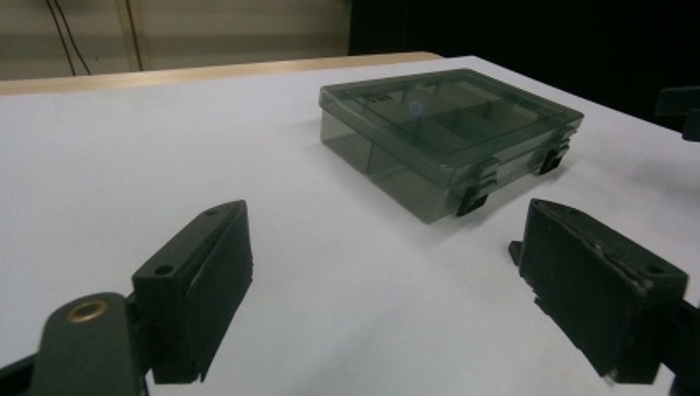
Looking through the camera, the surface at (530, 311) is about 19 cm away.
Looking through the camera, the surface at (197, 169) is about 25 cm away.
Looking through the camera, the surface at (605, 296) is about 7 cm away.
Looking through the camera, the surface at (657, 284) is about 6 cm away.
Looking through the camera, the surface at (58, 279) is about 16 cm away.
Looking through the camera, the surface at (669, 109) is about 28 cm away.
